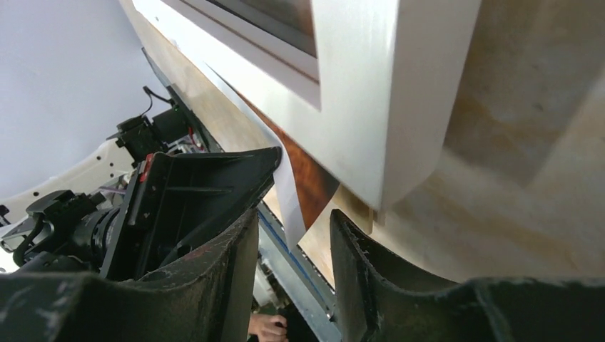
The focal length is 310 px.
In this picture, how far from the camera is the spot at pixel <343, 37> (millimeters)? 53 millimeters.
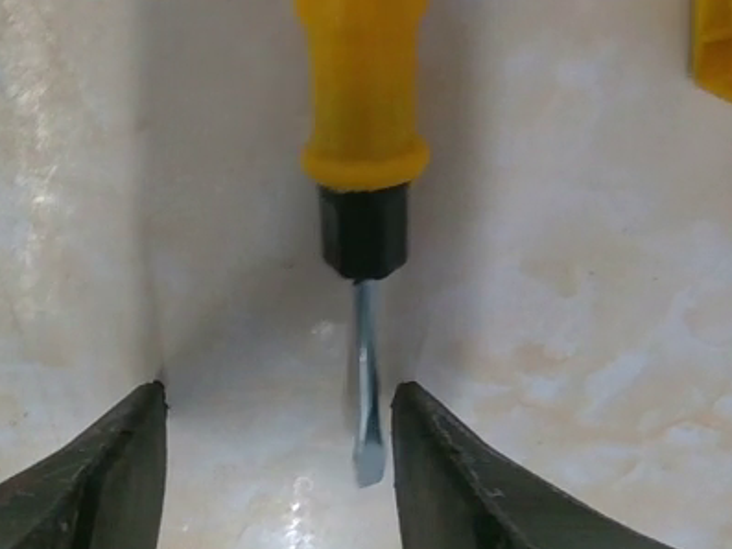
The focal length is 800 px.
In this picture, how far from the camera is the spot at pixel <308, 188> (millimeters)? 133 millimeters.
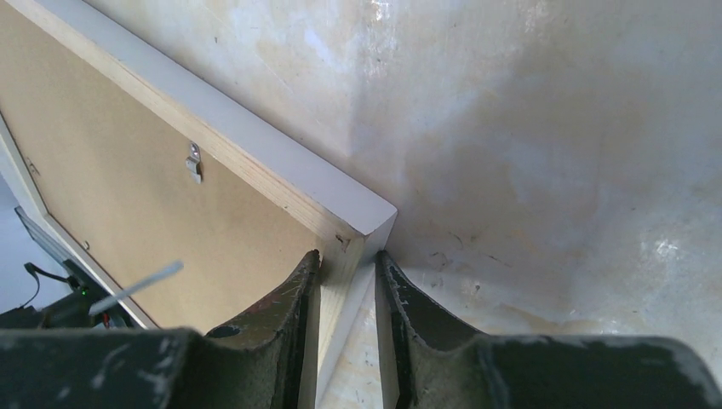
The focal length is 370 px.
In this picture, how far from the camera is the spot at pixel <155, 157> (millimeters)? 209 millimeters.
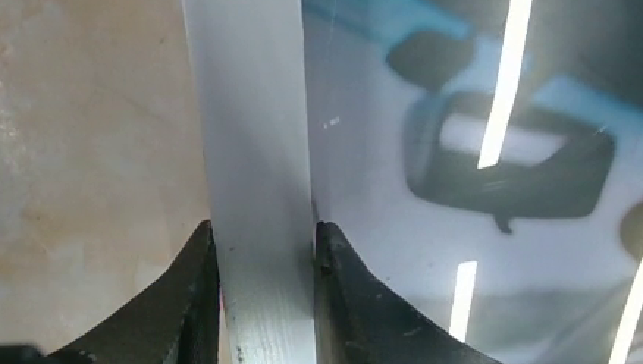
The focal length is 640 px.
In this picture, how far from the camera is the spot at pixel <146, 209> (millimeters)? 152 millimeters.
